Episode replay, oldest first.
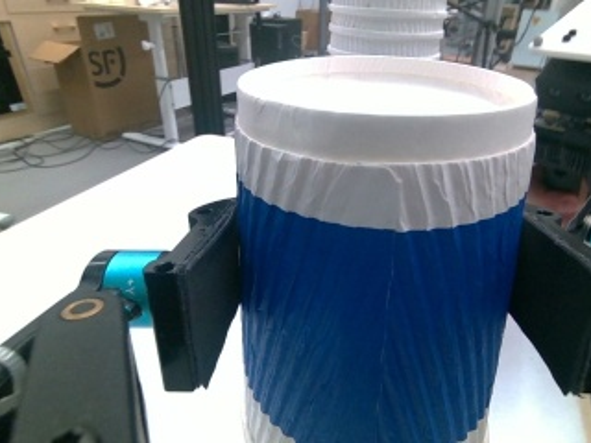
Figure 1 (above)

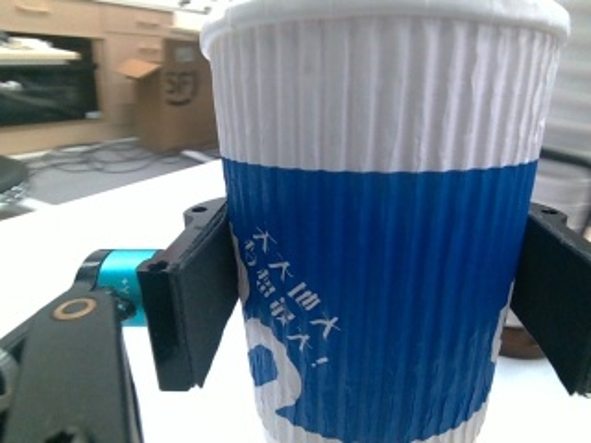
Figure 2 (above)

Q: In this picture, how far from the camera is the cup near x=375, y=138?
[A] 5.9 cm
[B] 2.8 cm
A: A
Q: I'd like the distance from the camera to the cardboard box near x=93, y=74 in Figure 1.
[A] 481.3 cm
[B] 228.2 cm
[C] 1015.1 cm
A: B
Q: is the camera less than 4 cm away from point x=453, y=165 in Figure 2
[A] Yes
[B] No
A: B
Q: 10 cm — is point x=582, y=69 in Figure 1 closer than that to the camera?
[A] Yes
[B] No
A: B
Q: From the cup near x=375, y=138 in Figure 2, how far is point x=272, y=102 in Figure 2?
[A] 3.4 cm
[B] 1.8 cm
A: B
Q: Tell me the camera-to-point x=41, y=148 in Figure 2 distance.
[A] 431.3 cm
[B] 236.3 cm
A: B
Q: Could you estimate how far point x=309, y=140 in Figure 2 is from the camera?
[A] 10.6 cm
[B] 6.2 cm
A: B
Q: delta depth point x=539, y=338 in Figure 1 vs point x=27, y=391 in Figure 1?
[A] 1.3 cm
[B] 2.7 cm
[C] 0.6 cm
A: B
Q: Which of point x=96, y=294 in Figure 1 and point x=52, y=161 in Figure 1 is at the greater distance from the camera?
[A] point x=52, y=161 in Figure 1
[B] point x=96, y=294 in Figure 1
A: A
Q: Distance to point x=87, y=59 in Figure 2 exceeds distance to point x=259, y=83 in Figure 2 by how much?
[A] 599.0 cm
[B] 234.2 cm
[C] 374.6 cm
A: B
